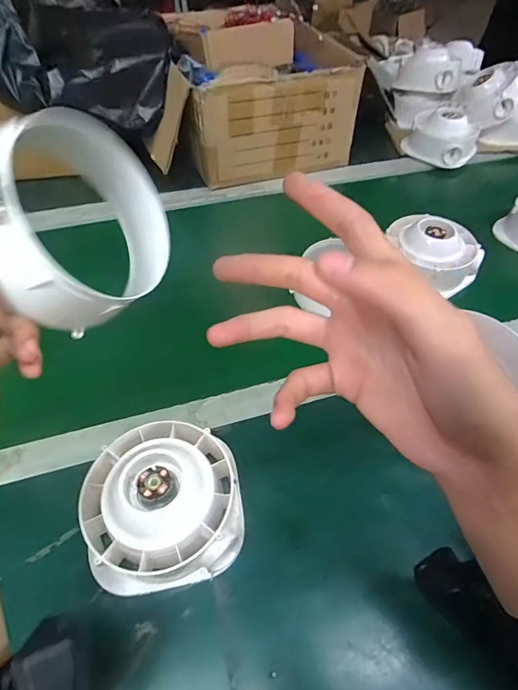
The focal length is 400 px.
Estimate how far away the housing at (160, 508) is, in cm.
35.1
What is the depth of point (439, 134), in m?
0.77
